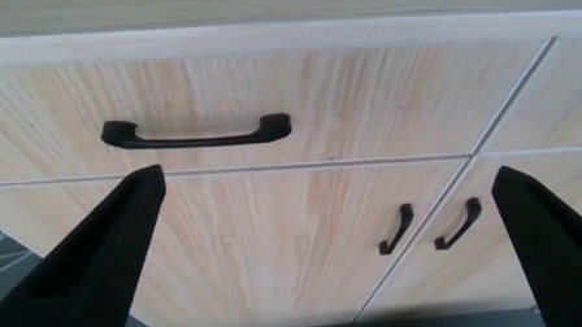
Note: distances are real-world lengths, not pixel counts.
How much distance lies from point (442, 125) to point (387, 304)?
0.565 metres

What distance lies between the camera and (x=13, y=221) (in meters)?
0.399

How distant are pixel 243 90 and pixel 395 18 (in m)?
0.099

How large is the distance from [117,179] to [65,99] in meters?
0.097

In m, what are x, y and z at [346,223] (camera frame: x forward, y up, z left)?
(0.463, -0.066, -0.061)

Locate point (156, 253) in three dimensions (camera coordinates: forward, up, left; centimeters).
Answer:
(49.4, -10.4, 15.2)

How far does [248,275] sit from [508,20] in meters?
0.452

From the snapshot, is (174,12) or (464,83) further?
(464,83)

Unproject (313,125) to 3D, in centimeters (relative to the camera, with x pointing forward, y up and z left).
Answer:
(31.0, 2.7, -1.7)

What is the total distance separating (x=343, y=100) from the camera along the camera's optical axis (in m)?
0.290

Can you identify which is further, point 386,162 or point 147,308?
point 147,308

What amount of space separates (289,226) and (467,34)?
271 mm

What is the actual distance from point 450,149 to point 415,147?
0.103ft

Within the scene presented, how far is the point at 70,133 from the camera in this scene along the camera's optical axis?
298 mm

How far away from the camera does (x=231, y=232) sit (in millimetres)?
460

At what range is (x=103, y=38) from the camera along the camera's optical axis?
0.771 feet

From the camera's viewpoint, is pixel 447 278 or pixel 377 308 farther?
pixel 377 308

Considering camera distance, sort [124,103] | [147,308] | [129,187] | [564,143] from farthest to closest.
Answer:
[147,308] → [564,143] → [124,103] → [129,187]

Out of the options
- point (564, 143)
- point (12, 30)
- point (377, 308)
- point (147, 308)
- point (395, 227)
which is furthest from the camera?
point (377, 308)

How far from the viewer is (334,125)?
312 mm

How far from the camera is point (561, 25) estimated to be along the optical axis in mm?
250

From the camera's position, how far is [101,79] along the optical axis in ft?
0.849

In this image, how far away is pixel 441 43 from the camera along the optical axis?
0.834 ft
